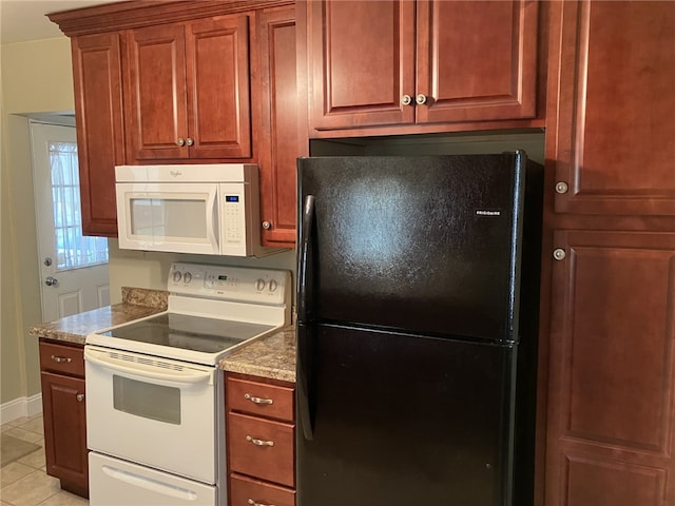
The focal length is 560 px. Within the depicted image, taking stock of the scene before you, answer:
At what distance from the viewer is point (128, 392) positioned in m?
2.44

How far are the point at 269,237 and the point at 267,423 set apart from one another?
0.80 m

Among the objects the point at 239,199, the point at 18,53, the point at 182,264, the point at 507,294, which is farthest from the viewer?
the point at 18,53

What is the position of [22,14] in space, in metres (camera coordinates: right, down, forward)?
(-1.64, -1.25, 2.92)

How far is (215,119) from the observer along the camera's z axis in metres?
2.53

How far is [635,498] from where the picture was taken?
166 cm

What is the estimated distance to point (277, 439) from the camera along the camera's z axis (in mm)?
2180

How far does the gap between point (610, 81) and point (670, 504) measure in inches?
48.3

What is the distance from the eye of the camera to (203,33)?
2.50 meters

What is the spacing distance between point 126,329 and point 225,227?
2.32 ft

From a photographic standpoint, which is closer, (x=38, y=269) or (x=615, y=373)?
(x=615, y=373)

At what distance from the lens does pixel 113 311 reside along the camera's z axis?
3078mm

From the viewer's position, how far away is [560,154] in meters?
1.65

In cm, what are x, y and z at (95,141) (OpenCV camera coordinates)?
(-123, -56, 284)

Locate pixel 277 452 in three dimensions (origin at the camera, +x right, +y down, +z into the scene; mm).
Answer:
(-232, 779, 2184)

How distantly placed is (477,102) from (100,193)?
2.00 m

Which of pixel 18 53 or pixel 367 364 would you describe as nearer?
pixel 367 364

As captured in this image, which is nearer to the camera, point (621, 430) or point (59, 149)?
point (621, 430)

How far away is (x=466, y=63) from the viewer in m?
1.76

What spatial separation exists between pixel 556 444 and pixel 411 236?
80 cm

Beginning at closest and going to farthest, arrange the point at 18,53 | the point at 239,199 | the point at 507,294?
the point at 507,294, the point at 239,199, the point at 18,53

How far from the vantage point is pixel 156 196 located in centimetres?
262

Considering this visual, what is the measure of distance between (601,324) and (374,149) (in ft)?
3.91
